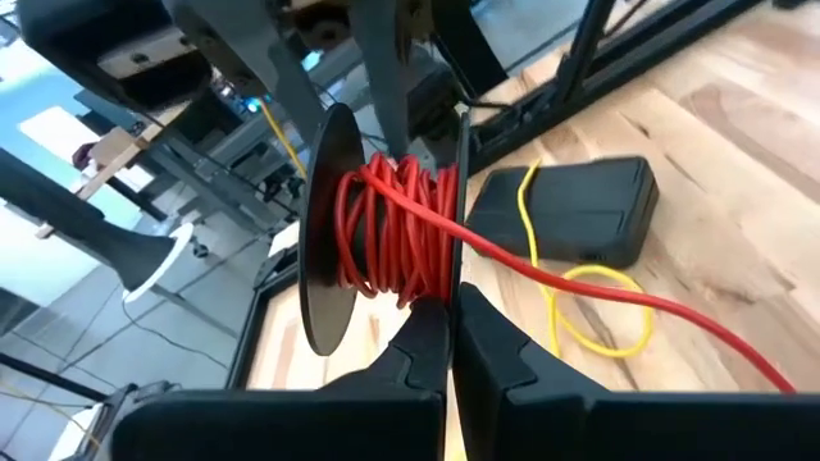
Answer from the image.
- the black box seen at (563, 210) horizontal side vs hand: right
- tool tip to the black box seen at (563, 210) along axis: 24 centimetres
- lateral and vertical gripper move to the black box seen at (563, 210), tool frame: 11 centimetres to the right, 4 centimetres down
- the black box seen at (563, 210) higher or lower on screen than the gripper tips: higher
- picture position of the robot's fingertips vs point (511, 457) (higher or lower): higher
